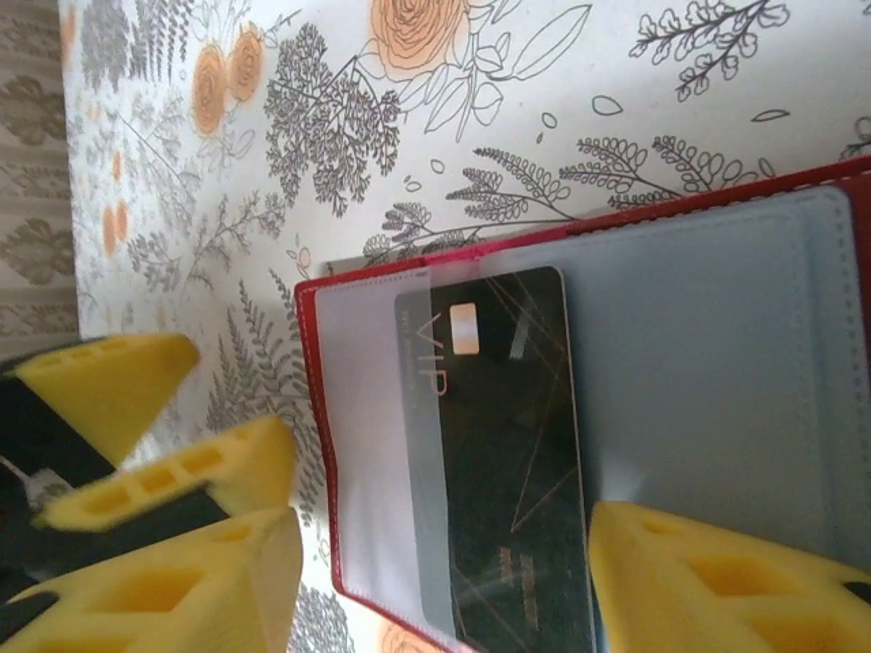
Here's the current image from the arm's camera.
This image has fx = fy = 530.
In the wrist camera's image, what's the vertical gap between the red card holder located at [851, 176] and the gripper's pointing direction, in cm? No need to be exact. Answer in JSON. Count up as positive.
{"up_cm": 6}
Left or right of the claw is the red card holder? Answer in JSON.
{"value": "right"}
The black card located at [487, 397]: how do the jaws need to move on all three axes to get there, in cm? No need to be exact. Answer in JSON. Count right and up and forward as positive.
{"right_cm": 1, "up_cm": 1, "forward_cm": 3}
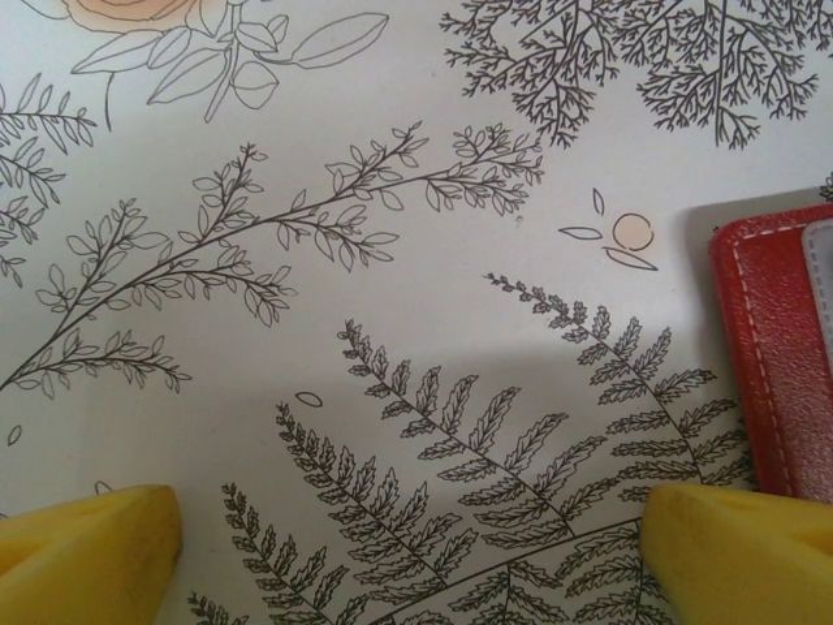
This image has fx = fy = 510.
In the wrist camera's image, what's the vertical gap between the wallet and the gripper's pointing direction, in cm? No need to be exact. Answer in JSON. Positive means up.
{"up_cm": 4}
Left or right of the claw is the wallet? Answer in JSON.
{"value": "right"}
